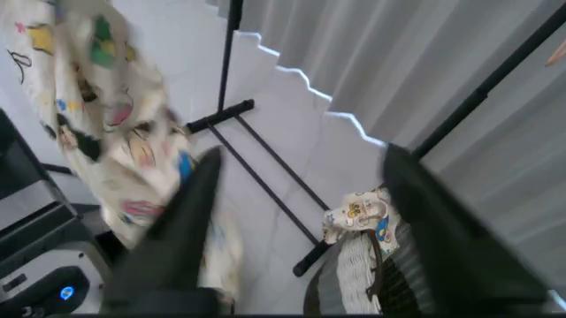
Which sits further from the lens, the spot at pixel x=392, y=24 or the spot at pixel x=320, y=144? spot at pixel x=320, y=144
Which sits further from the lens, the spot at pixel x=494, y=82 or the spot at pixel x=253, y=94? spot at pixel x=253, y=94
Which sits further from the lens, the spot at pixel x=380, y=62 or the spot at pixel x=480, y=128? spot at pixel x=380, y=62
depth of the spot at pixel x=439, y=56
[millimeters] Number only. 1081
